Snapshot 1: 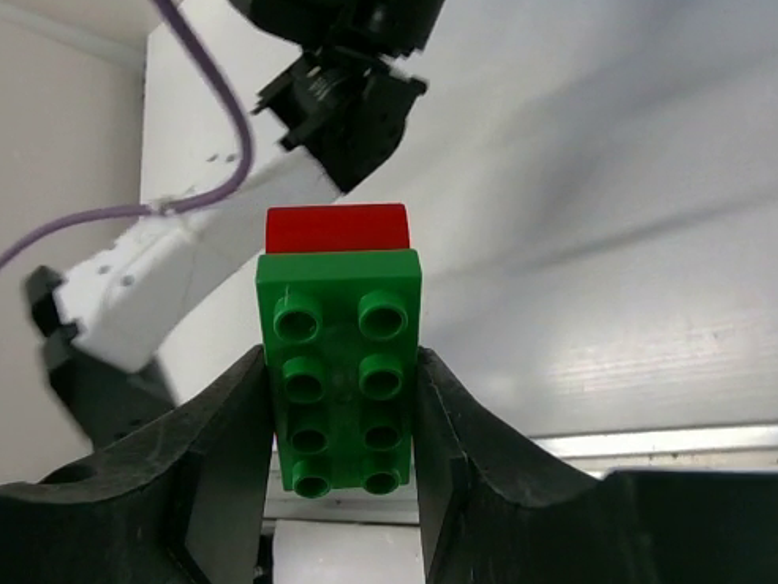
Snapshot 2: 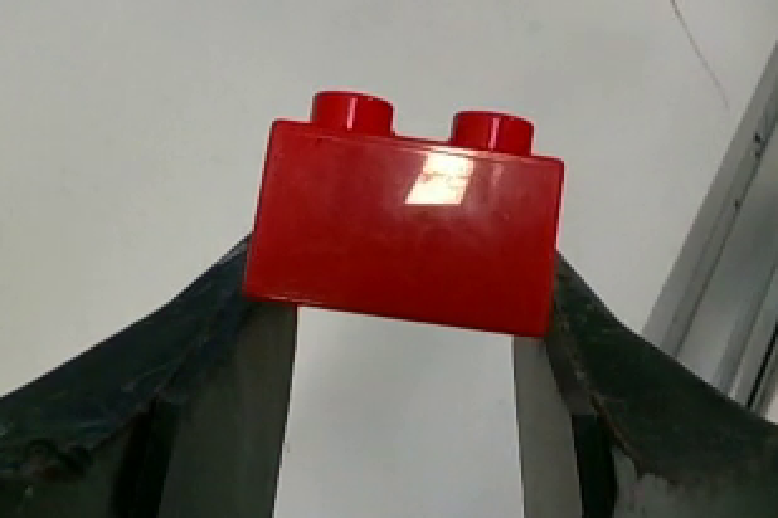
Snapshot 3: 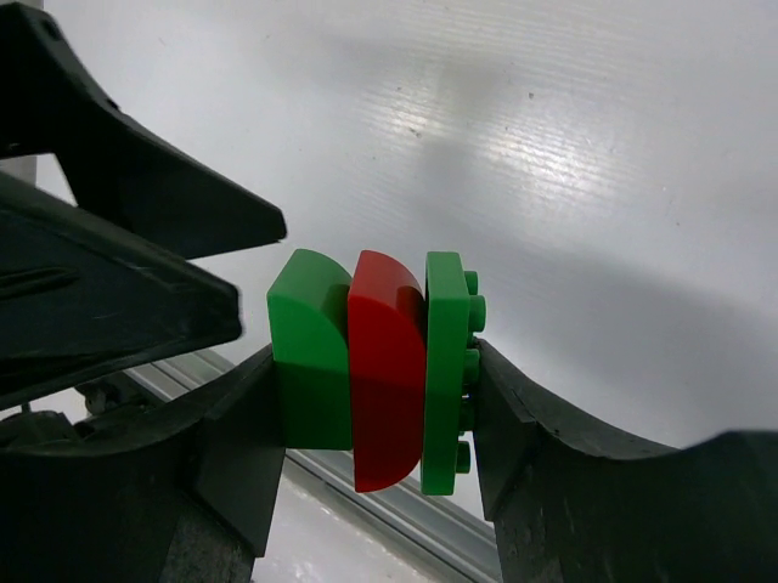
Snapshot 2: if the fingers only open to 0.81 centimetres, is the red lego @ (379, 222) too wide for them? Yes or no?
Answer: Yes
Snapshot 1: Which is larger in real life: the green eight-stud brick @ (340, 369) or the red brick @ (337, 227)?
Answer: green eight-stud brick
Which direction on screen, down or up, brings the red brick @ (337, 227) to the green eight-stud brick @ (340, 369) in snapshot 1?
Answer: down
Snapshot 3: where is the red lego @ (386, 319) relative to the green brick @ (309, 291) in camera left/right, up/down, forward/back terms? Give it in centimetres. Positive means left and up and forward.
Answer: -2, -1, -1
